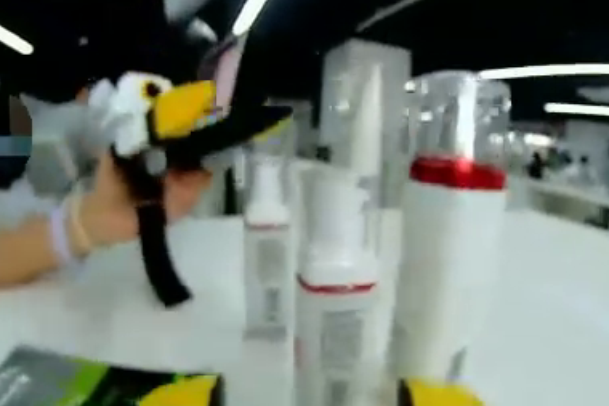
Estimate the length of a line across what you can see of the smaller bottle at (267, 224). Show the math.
Actual size: about 12.2 cm
Opposite edges: (267, 156), (269, 336)
Size in pixels = sqrt((269 - 267)^2 + (336 - 156)^2) = 180 px
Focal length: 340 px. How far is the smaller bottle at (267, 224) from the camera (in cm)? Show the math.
Depth = focal length * actual size / size in pixels = 340 * 12.2 / 180 = 23.0 cm
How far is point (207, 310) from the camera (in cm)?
27.0
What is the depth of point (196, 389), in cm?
9.8
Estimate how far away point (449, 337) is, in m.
0.14
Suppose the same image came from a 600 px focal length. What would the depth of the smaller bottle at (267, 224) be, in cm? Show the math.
Depth = focal length * actual size / size in pixels = 600 * 12.2 / 180 = 40.7 cm
